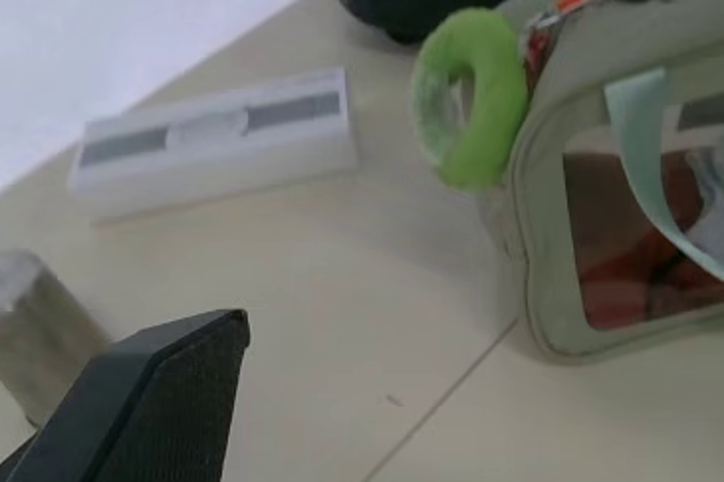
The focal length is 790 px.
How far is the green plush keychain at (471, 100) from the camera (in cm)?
29.8
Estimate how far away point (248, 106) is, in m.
0.51
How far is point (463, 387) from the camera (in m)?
0.37
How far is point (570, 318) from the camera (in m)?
0.34
